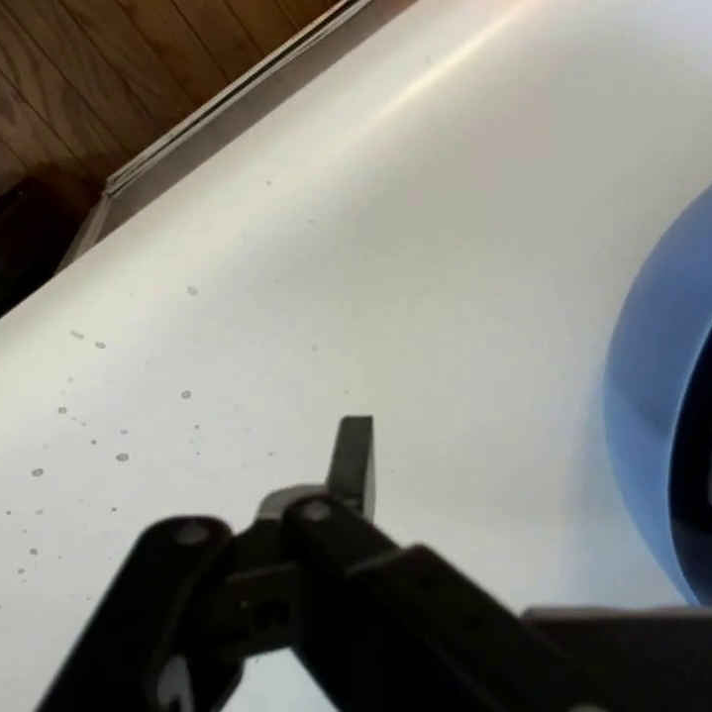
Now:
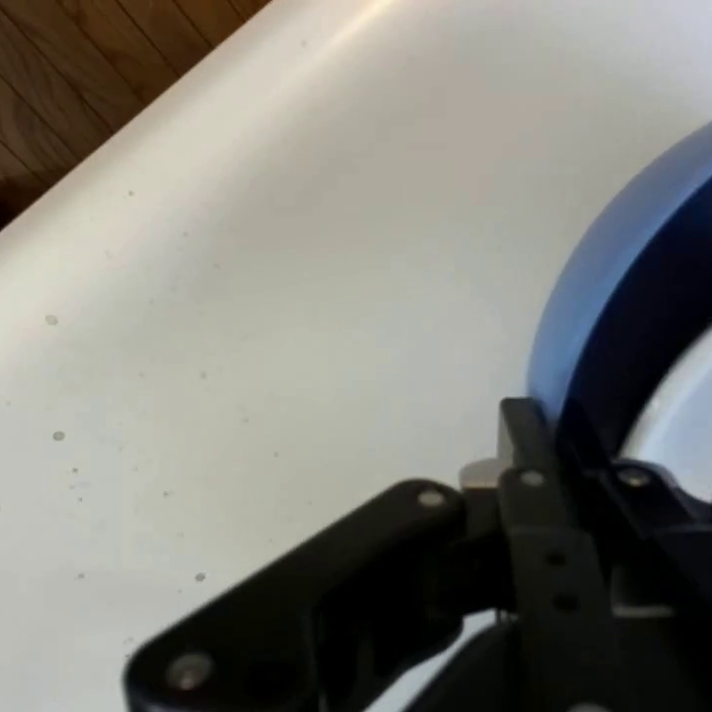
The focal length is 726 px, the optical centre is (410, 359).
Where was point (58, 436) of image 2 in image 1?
[186, 395]
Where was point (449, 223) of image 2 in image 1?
[539, 224]
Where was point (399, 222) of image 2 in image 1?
[496, 221]
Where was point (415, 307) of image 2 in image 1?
[502, 299]
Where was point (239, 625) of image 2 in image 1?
on the gripper
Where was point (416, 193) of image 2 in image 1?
[513, 196]
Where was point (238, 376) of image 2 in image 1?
[344, 351]
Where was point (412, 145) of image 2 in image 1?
[514, 152]
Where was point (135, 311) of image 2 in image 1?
[263, 287]
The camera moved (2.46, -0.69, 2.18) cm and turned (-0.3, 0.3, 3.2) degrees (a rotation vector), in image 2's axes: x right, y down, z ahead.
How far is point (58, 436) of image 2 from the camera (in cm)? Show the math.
Match in image 1: (186, 395)
Lens distortion: small
Without the rotation = (186, 395) rotated by (0.3, -0.3, -3.2) degrees = (184, 404)
Parallax in x = 184 - 58 = 126 px
Pixels from centre = 184 - 410 = -226 px
Depth = (focal length · move right - pixels from centre · move ahead) / parallax = (726 · 2.46 - (-226) · 2.18) / 126 = (1785.96 - (-492.68)) / 126 = 2278.64 / 126 = 18.1 cm
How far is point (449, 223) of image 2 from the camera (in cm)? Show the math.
Match in image 1: (539, 224)
Lens distortion: small
Without the rotation = (539, 224) rotated by (0.3, -0.3, -3.2) degrees = (527, 213)
Parallax in x = 527 - 449 = 78 px
Pixels from centre = 527 - 410 = 117 px
Depth = (focal length · move right - pixels from centre · move ahead) / parallax = (726 · 2.46 - 117 · 2.18) / 78 = (1785.96 - 255.06) / 78 = 1530.9 / 78 = 19.6 cm
